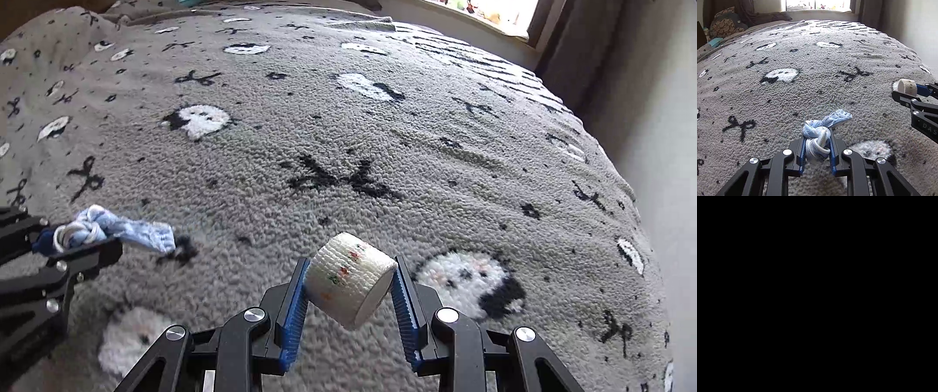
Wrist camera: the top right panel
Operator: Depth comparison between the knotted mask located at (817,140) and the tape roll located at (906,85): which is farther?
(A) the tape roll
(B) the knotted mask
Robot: A
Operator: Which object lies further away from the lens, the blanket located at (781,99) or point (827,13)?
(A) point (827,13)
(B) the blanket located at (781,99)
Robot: A
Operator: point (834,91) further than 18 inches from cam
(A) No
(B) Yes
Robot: A
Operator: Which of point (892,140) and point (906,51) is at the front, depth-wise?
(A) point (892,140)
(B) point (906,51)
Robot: A
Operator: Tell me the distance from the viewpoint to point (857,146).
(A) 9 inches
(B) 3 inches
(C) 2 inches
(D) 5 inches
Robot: D
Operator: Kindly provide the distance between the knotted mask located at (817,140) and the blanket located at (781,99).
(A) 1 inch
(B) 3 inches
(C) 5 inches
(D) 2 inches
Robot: C
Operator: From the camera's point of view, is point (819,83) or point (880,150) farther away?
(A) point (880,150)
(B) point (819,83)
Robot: B
